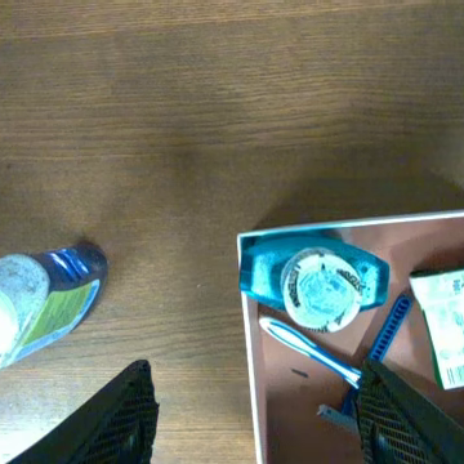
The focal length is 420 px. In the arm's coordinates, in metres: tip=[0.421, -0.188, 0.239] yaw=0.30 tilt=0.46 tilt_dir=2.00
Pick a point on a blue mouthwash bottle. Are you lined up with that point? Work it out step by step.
Blue mouthwash bottle: pixel (315, 277)
Going straight down, the gripper lands at: (272, 301)
Gap right in the image ≈ 0.019 m
Gap up in the image ≈ 0.016 m
Image right, in the arm's axes = (cos(yaw), sin(yaw)) = (cos(0.30), sin(0.30)) = (0.955, 0.296)
Image up, in the arm's axes = (-sin(yaw), cos(yaw)) = (-0.296, 0.955)
Move = gap right × image right + gap up × image up = 0.019 × (0.955, 0.296) + 0.016 × (-0.296, 0.955) = (0.013, 0.021) m
Target = tip + move = (0.421, -0.188) + (0.013, 0.021) = (0.434, -0.167) m
Distance to move = √(0.013² + 0.021²) = 0.025 m
Lined up (within 0.02 m)? 0.025 ≥ 0.02, so no
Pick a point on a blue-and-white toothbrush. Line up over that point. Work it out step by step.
Blue-and-white toothbrush: pixel (282, 333)
Going straight down, the gripper lands at: (272, 301)
Gap right in the image ≈ 0.005 m
Gap up in the image ≈ -0.044 m
Image right, in the arm's axes = (cos(yaw), sin(yaw)) = (cos(0.30), sin(0.30)) = (0.955, 0.296)
Image up, in the arm's axes = (-sin(yaw), cos(yaw)) = (-0.296, 0.955)
Move = gap right × image right + gap up × image up = 0.005 × (0.955, 0.296) + (-0.044) × (-0.296, 0.955) = (0.018, -0.041) m
Target = tip + move = (0.421, -0.188) + (0.018, -0.041) = (0.439, -0.229) m
Distance to move = √(0.018² + (-0.041)²) = 0.045 m
Already lined up (within 0.02 m)? 0.045 ≥ 0.02, so no
